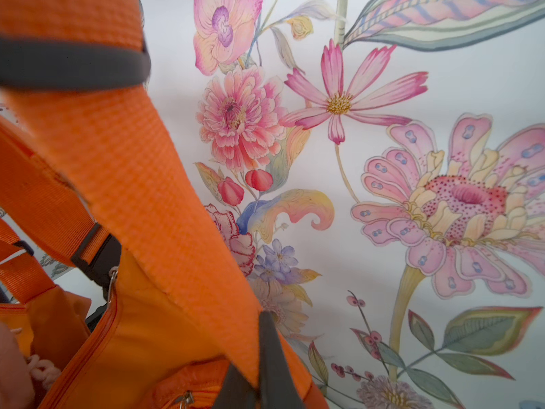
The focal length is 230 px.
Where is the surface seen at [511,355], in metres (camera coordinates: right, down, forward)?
(0.205, 0.121, 0.218)

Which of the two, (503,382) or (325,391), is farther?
(325,391)

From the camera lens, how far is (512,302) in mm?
201

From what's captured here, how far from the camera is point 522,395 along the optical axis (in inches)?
8.97

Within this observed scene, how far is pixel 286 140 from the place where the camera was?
23.4 centimetres

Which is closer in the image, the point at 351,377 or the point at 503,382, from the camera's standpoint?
the point at 503,382

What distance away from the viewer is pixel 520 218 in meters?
0.176

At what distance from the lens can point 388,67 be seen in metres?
0.174

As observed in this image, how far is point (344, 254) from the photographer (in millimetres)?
256

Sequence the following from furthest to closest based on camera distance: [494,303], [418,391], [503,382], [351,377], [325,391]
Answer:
[325,391]
[351,377]
[418,391]
[503,382]
[494,303]

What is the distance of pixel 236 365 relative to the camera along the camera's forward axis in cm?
6.6

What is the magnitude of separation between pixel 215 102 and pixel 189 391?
258mm

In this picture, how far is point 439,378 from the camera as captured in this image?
0.853 ft

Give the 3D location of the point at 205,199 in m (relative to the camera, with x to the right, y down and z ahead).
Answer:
(-0.099, -0.007, 0.329)

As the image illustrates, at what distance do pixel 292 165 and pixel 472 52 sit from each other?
0.149 metres

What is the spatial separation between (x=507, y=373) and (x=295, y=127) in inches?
11.08

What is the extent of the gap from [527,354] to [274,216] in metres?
0.244
